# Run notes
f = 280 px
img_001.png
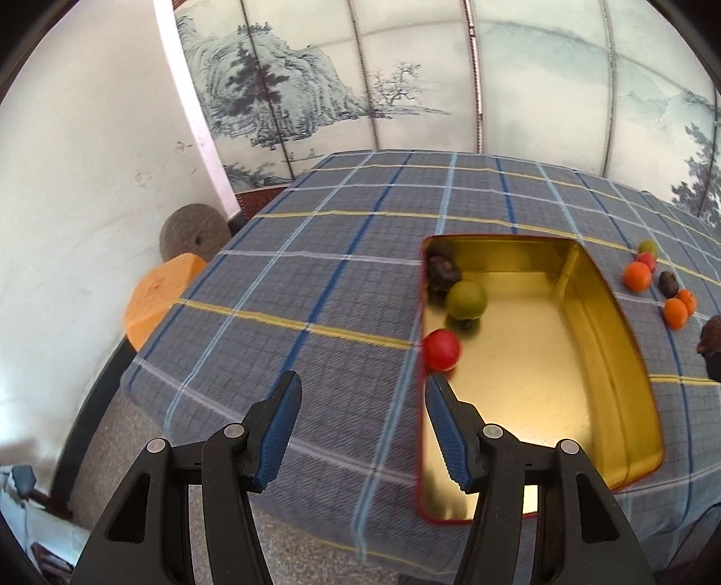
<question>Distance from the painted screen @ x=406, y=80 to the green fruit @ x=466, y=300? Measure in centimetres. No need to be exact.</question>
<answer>101</answer>
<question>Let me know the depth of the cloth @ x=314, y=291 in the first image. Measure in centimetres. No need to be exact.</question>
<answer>30</answer>
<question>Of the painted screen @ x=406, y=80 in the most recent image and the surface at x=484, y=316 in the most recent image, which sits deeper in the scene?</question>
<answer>painted screen @ x=406, y=80 in the most recent image</answer>
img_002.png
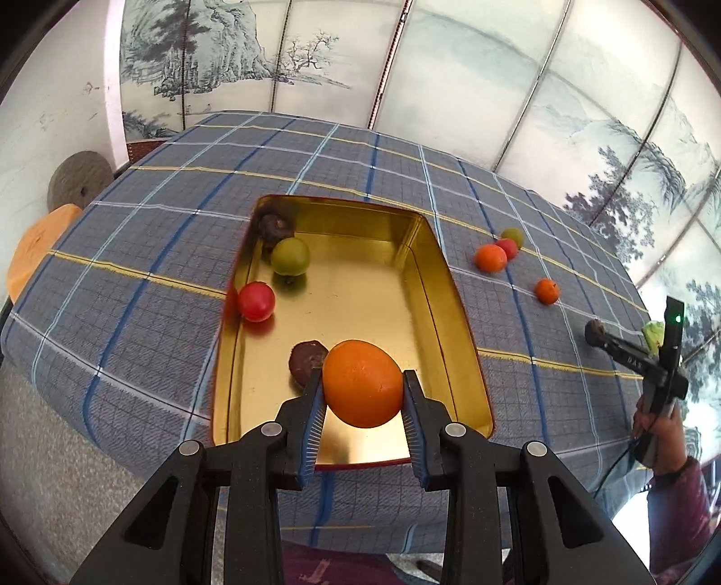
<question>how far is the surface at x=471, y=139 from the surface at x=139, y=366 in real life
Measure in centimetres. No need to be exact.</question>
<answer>109</answer>
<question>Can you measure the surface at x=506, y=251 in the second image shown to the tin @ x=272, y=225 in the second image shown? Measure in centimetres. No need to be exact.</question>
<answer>31</answer>
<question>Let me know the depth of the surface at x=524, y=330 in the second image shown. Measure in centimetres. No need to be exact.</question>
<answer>29</answer>
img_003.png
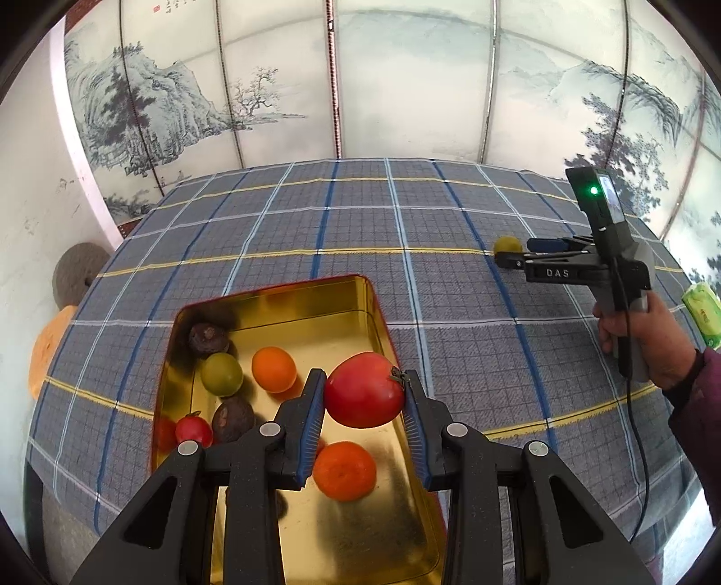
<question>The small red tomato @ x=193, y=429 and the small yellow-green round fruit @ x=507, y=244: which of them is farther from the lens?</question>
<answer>small yellow-green round fruit</answer>
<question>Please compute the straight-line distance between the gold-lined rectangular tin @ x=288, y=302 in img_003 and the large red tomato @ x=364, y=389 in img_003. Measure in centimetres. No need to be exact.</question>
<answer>15</answer>
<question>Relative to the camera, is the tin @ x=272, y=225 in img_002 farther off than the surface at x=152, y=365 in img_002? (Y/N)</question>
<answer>Y</answer>
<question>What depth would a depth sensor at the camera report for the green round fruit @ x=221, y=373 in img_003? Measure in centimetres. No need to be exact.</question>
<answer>19</answer>
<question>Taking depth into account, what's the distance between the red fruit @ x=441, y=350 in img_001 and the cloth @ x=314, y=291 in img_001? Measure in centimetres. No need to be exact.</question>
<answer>16</answer>
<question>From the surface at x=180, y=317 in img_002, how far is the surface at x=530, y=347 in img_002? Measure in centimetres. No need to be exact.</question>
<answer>36</answer>
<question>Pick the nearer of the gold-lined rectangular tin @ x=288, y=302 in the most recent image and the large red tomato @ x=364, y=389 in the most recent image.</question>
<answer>large red tomato</answer>
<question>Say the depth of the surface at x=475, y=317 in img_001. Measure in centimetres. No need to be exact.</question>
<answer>22</answer>
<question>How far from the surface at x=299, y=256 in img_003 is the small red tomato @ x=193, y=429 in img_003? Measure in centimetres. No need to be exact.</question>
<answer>23</answer>
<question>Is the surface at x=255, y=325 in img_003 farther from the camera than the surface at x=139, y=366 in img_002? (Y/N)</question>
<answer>Y</answer>
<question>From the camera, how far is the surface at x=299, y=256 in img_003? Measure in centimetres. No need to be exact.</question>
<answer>33</answer>
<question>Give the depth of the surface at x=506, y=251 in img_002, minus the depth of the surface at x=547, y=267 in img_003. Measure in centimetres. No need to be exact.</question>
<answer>15</answer>
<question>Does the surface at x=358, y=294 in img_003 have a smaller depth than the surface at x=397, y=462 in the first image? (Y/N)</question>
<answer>N</answer>
